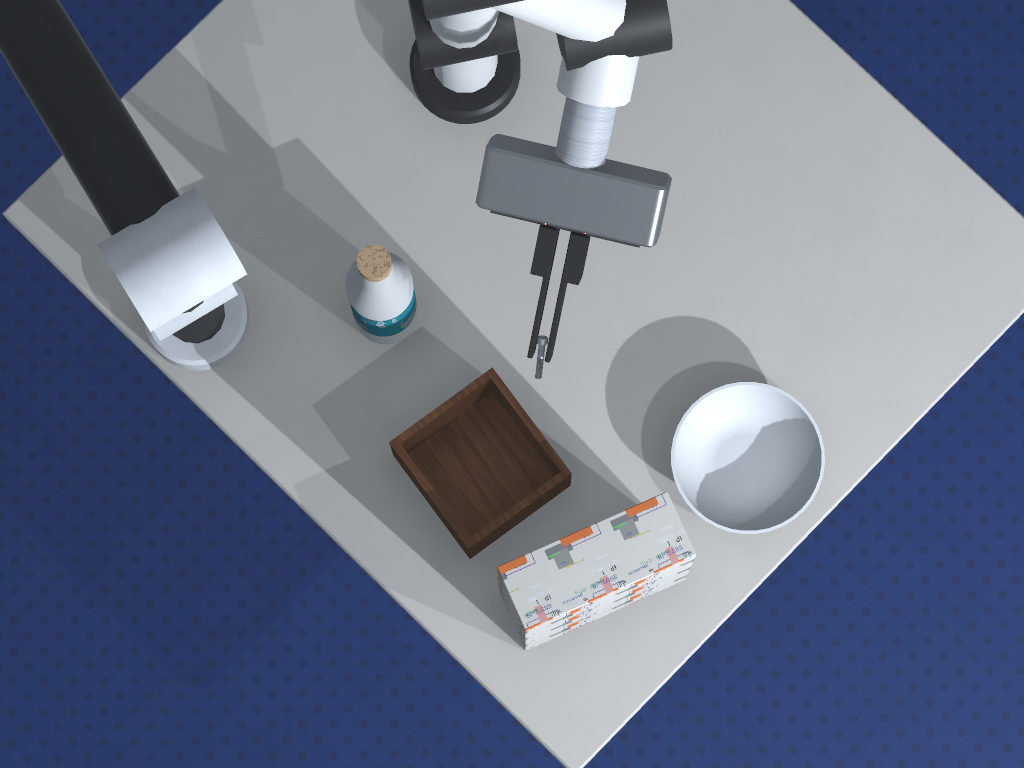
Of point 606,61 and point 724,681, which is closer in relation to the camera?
point 606,61

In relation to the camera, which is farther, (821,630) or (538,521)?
(821,630)

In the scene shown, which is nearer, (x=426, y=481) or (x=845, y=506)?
(x=426, y=481)

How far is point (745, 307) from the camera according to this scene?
288.6cm

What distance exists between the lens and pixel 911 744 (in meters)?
3.45

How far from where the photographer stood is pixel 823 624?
11.401 ft

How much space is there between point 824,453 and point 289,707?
0.89 metres

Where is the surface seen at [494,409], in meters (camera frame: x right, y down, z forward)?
(-0.016, 0.024, 2.868)

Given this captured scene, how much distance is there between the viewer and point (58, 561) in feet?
11.46

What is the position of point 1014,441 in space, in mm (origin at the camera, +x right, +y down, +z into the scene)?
(574, 66, 3510)

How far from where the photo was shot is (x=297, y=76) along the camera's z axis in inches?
115.24

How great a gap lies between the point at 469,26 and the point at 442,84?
0.36 meters

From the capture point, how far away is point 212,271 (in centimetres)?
216.1

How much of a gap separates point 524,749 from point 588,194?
108.4 centimetres

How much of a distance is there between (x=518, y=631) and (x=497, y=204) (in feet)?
1.48

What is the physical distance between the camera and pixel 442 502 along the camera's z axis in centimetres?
277.5

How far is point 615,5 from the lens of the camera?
2.44 meters

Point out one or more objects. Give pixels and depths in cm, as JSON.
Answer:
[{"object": "bowl", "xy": [747, 457], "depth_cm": 285.7}, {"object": "box", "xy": [595, 570], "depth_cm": 264.6}]
